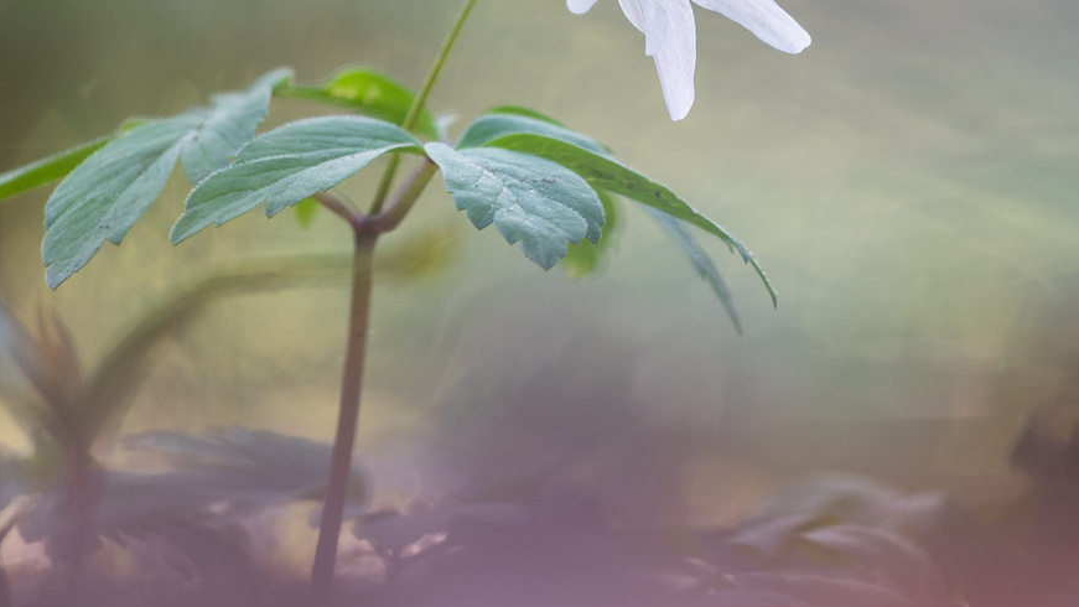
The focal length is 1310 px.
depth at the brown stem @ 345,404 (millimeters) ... 143
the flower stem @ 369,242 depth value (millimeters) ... 144
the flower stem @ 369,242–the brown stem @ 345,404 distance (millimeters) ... 18
